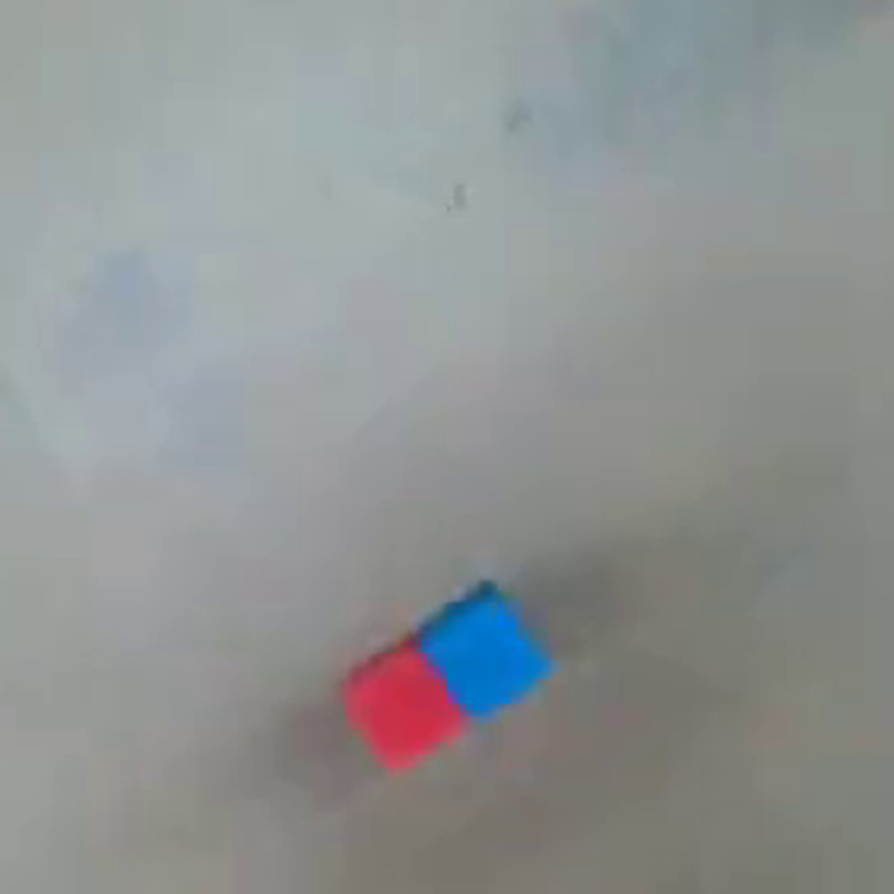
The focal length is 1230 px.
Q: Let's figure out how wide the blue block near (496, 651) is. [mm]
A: 37 mm
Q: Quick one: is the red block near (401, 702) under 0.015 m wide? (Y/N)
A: N
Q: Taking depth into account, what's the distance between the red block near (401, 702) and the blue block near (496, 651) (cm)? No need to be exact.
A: 4 cm
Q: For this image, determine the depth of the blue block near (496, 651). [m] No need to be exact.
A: 0.45 m
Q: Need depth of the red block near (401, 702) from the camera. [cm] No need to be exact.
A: 45 cm
